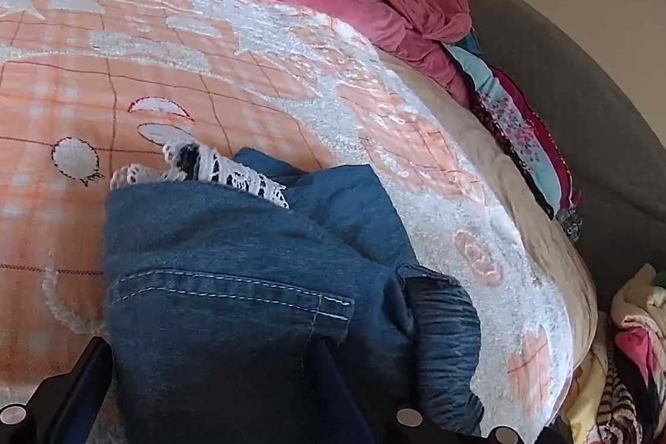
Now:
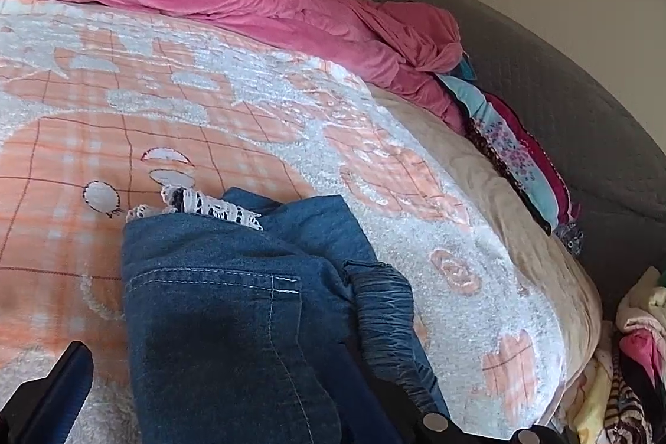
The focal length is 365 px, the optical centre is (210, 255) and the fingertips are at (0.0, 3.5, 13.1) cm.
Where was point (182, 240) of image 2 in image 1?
[196, 222]
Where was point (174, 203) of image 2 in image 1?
[181, 165]
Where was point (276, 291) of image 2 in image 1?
[321, 313]
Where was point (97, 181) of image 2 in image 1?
[71, 137]
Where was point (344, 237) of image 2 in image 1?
[377, 218]
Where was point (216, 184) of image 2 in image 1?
[221, 143]
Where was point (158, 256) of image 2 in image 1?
[160, 245]
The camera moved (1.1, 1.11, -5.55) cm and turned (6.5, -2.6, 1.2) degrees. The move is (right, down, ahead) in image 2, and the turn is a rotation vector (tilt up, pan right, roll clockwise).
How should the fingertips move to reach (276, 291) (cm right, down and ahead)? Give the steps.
Match in image 1: (321, 313)
Lens distortion: small
Corrected for the turn = (321, 313) rotated by (-6.5, 2.6, -1.2) degrees = (344, 355)
Shift in x = 344 - 276 = 68 px
Pixels from centre = 344 - 210 = 134 px
Depth = (focal length * move right - pixels from centre * move ahead) / shift = (365 * 1.1 - 134 * (-5.55)) / 68 = (401.5 - (-743.7)) / 68 = 1145.2 / 68 = 16.8 cm
Right of the camera = (x - centre x) * depth / focal length = (276 - 210) * 16.8 / 365 = 3.0 cm
Down from the camera = (y - centre y) * depth / focal length = (291 - 255) * 16.8 / 365 = 1.7 cm
From the fingertips = (right, down, depth) - fingertips = (3.0, 1.7, 16.8) - (0.0, 3.5, 13.1) = (3.0, -1.8, 3.7) cm
Between the fingers? no
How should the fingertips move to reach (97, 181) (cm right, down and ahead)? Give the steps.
Match in image 1: (71, 137)
Lens distortion: too large to triangulate
Depth by eye ≈ 24.6 cm
Right of the camera ≈ -8.0 cm
Down from the camera ≈ -5.2 cm
From the fingertips = (right, down, depth) - fingertips = (-8.0, -5.2, 24.6) - (0.0, 3.5, 13.1) = (-8.0, -8.7, 11.5) cm
Between the fingers? no
